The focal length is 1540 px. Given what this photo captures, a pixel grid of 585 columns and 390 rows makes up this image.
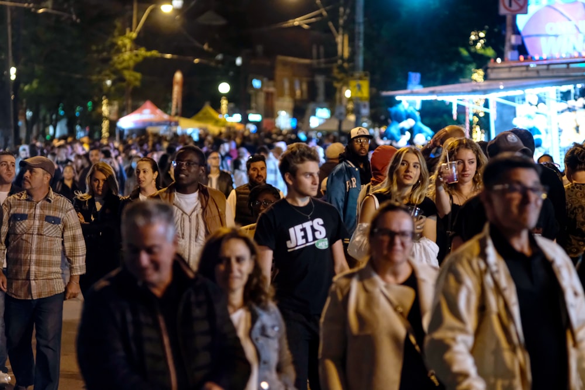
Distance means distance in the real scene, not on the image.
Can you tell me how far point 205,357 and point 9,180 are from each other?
8.00m

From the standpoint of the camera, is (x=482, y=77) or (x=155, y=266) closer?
(x=155, y=266)

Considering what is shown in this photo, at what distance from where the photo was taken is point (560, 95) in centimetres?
3515

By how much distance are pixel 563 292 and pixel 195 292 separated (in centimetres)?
145

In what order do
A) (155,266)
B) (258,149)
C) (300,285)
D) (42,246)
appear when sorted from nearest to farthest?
(155,266) < (300,285) < (42,246) < (258,149)

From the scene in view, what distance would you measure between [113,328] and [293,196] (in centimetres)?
415

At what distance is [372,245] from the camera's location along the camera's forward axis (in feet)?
23.2

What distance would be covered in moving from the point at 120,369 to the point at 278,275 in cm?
402

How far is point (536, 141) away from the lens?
86.2 feet

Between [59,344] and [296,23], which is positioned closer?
[59,344]

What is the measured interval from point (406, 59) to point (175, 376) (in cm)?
5581

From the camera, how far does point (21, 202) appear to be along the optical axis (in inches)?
478

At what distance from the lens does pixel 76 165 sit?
32.8 metres

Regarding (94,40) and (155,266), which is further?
(94,40)

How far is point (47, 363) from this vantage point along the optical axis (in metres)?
12.0

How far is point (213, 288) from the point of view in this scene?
621cm

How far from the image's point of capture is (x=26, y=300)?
12.1 m

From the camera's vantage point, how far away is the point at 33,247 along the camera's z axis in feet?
39.5

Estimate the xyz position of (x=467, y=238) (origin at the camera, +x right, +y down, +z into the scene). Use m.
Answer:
(1.01, 0.25, 8.87)

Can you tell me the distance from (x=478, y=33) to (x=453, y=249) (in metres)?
50.2

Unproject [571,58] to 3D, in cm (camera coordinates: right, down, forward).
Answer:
(653, -321, 3616)

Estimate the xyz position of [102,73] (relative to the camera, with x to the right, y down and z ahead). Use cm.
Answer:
(-871, -556, 7080)

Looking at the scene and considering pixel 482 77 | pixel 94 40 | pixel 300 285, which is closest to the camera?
pixel 300 285
